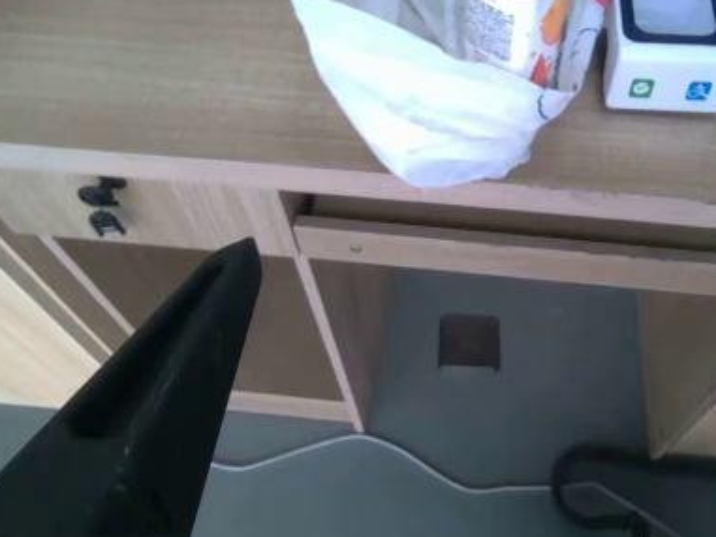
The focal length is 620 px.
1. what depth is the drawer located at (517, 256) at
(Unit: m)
about 0.548 meters
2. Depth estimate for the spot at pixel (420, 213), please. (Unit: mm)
about 551 millimeters
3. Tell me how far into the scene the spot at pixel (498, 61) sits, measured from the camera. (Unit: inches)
about 16.5 inches
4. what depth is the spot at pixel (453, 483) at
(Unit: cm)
about 100.7 centimeters
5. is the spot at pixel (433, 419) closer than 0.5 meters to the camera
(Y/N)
N
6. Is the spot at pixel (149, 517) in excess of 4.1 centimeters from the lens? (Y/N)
Y
